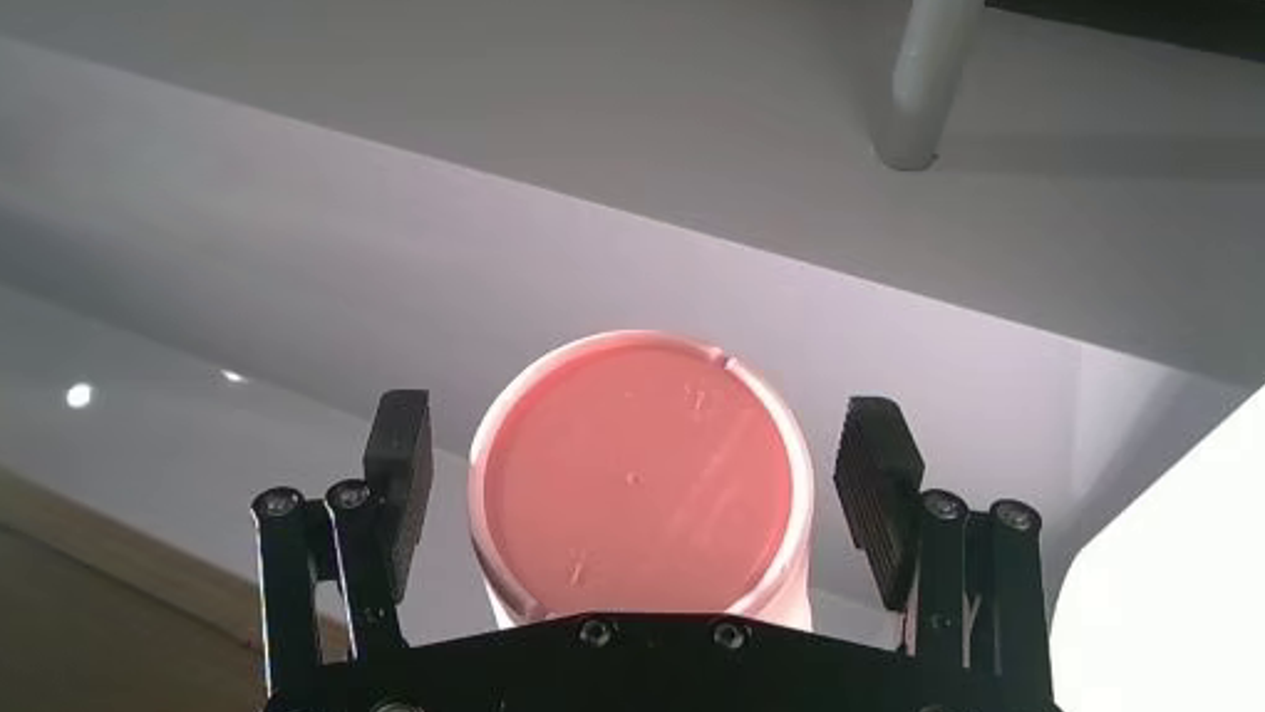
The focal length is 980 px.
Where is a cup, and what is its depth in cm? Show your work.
Location: (633, 492)
Edges: (470, 476), (814, 479)
Span in the image = √((814 - 470)² + (479 - 476)²) = 344 px
Physical span ≈ 5.3 cm
Distance = focal length · physical span / span in the image = 980 · 5.3 / 344 = 15.1 cm
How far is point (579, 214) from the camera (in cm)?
77.0
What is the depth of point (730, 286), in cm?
75.8
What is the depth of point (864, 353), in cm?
75.8
